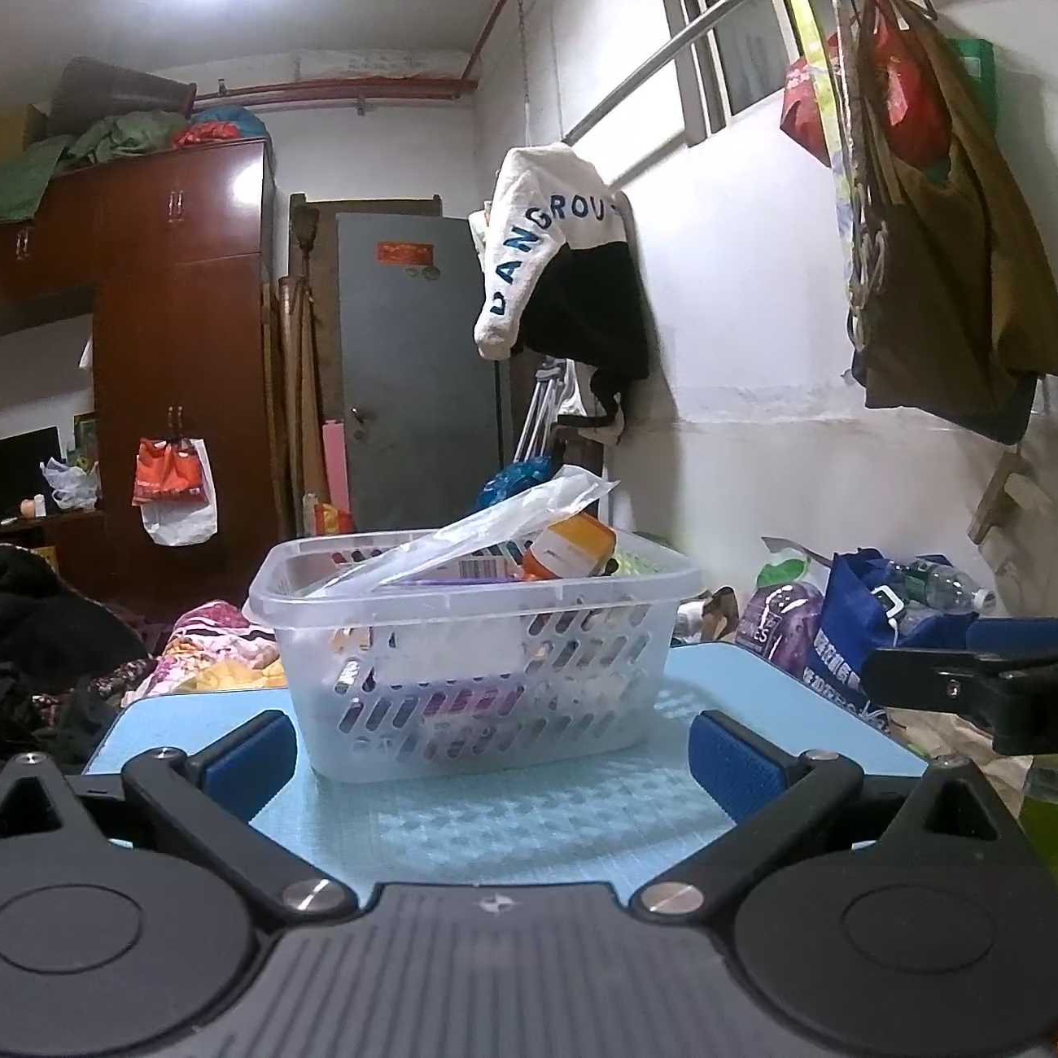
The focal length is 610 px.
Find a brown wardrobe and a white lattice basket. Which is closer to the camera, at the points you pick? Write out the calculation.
Brown wardrobe: pixel (158, 244), depth: about 198.8 cm
White lattice basket: pixel (416, 681), depth: about 34.9 cm
Depths: 34.9 < 198.8
Answer: white lattice basket
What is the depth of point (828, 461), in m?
0.95
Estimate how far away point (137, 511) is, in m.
2.25
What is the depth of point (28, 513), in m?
2.17
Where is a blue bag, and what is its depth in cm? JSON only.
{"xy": [854, 622], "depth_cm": 74.7}
